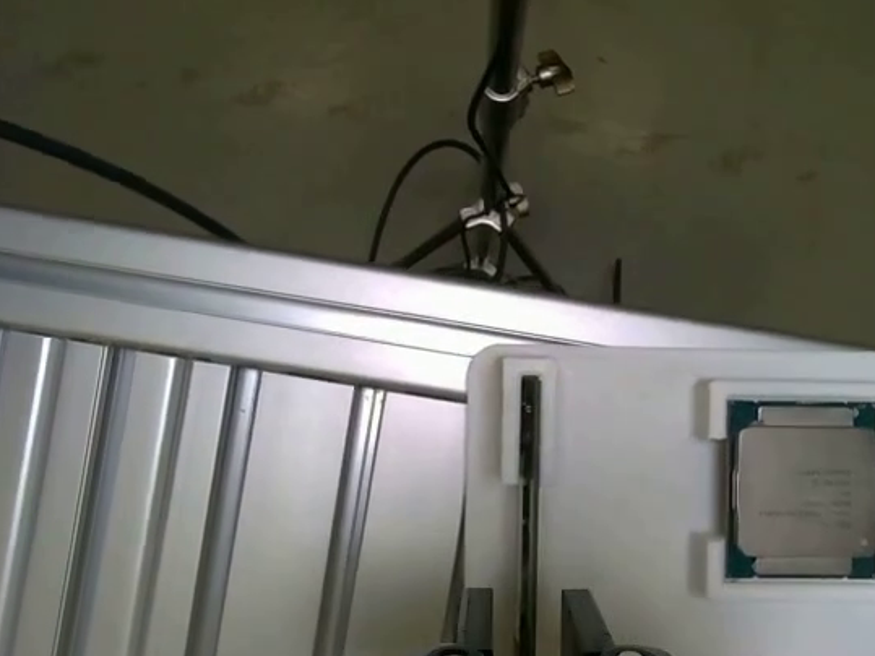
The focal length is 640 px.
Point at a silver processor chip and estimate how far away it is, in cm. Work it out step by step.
Pixel: (806, 481)
Opposite edges: (806, 410), (806, 575)
Size in pixels = 575 − 410 = 165 px
Real size ≈ 4.8 cm
Distance from the camera = focal length × real size ÷ size in pixels = 640 × 4.8 ÷ 165 = 18.6 cm
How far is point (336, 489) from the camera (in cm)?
20.1
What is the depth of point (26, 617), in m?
0.20
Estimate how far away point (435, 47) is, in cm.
108.3
